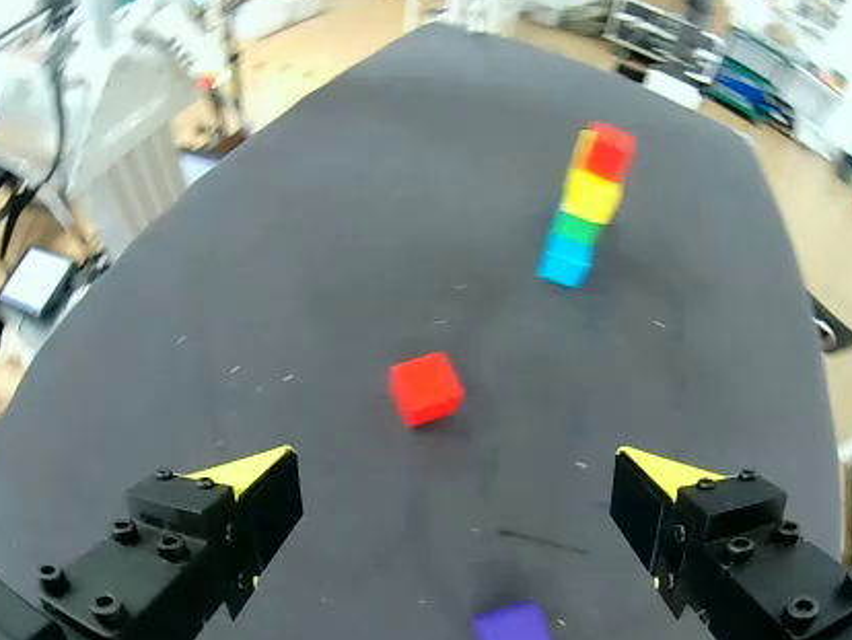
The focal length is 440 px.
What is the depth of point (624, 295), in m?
0.36
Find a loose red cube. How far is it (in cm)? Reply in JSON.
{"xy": [427, 387], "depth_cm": 24.1}
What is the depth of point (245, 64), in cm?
218.9
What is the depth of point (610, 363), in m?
0.31
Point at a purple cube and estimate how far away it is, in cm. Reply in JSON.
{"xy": [513, 634], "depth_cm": 16.5}
